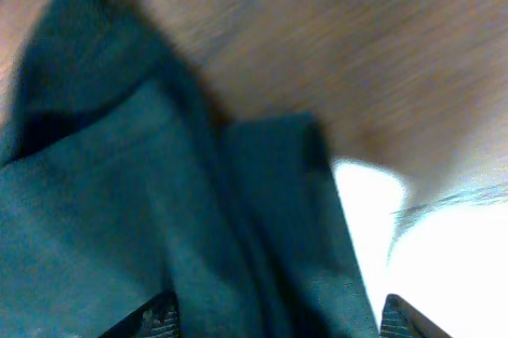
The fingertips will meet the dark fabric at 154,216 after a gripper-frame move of 3 centimetres left, 3 centimetres up and 1 centimetre forward.
